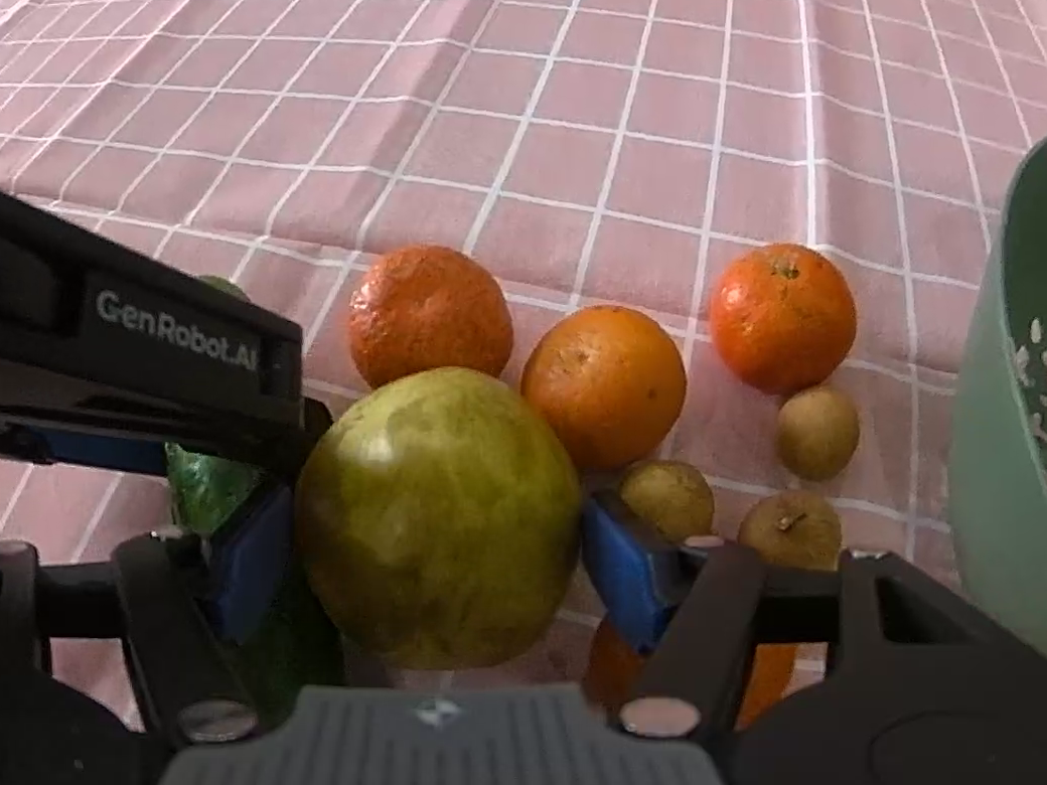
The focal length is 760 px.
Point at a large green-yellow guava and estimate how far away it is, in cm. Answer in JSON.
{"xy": [438, 505], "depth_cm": 12.5}
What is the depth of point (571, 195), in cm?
26.9
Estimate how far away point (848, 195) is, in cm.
25.3
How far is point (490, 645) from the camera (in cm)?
12.9
